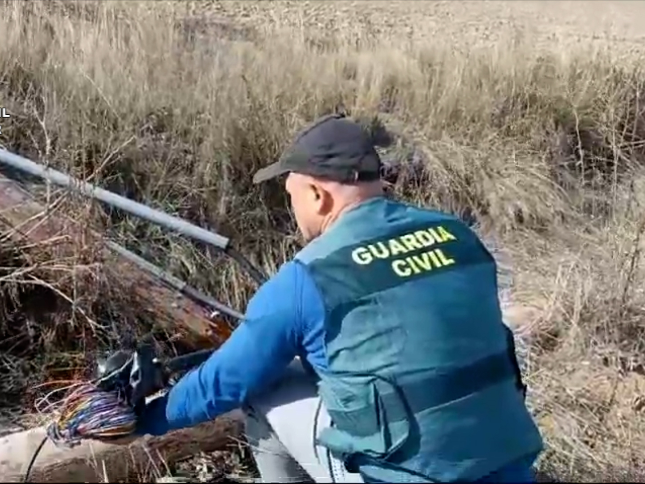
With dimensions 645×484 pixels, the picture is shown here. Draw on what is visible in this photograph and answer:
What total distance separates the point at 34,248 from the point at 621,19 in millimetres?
5537

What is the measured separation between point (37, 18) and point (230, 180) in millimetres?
1202

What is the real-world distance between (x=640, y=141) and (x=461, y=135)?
1037 millimetres

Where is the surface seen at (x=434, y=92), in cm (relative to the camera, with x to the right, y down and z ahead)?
(66, -88, 560)

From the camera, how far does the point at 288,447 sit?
2.32 m

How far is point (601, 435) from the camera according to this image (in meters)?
3.64

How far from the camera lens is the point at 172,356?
348cm

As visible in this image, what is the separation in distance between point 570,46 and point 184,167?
3.22 metres

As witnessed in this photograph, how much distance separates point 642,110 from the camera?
18.5 feet

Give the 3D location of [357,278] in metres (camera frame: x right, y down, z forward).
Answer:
(0.07, 0.08, 1.93)

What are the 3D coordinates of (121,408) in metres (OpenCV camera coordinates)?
(-0.48, 0.40, 2.25)

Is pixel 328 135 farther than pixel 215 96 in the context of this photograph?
No

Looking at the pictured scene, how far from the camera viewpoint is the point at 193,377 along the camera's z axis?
2139mm

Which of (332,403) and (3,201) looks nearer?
(332,403)

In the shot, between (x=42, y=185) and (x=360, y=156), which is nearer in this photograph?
(x=360, y=156)

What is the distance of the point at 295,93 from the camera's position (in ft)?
16.4

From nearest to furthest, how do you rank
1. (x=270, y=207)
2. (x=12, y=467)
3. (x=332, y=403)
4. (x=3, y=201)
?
(x=332, y=403), (x=12, y=467), (x=3, y=201), (x=270, y=207)

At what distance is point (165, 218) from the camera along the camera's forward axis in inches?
159

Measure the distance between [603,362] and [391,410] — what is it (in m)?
2.19

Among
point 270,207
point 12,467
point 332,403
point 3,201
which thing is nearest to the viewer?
point 332,403

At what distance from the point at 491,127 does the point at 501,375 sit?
3.46 metres

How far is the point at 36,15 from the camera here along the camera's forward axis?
175 inches

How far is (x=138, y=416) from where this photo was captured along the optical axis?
7.39ft
